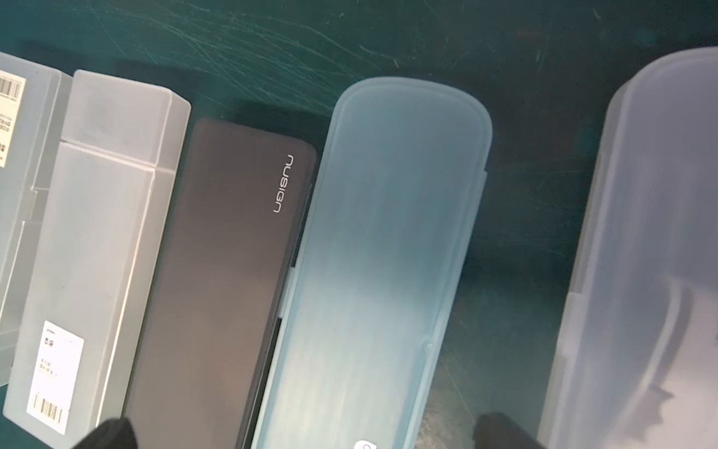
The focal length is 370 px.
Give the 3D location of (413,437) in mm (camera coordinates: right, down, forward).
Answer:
(24, 92, 174)

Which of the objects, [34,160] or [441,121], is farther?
[34,160]

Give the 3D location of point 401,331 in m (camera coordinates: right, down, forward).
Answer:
(0.018, 0.047, 0.176)

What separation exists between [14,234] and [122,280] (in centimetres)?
9.3

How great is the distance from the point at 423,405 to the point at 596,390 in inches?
2.71

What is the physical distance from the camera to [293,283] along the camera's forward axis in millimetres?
182

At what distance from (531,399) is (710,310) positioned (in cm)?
7.2

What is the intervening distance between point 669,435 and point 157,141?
26.2cm

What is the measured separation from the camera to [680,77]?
0.17m

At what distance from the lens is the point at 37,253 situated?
0.20 meters

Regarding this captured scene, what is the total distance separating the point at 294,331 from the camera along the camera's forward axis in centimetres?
18.1

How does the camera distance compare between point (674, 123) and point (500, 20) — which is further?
point (500, 20)

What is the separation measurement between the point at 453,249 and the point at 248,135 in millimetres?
112

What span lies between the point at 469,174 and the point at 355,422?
0.394ft

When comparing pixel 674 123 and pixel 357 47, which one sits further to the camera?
pixel 357 47

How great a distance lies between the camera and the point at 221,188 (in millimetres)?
183

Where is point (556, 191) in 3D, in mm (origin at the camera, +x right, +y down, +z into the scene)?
(87, -14, 186)

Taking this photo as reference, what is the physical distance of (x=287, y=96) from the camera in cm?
20.5

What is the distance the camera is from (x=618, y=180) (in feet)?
0.57

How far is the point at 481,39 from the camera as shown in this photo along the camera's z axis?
0.19m

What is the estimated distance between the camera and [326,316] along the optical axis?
18.0 cm
